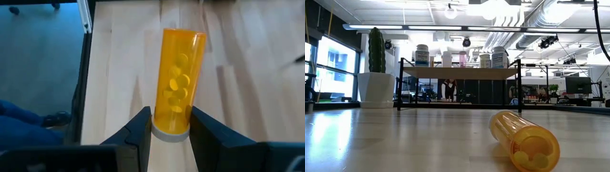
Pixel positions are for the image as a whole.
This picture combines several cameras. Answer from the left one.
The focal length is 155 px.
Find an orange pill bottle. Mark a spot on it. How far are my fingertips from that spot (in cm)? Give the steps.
Where the fingertips would meet: pixel (169, 112), depth ≈ 10.9 cm
Orange pill bottle: pixel (178, 75), depth ≈ 8.2 cm
Forward = object depth - fingertip depth = 8.2 - 10.9 = -2.7 cm
Right of the fingertips ≈ 0.2 cm
Down from the fingertips ≈ -2.4 cm
Straight-line distance = sqrt(forward^2 + right^2 + down^2) = sqrt((-2.7)^2 + 0.2^2 + (-2.4)^2) = 3.6 cm
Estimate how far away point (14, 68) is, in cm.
127.5
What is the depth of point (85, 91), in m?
0.361
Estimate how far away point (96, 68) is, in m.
0.380
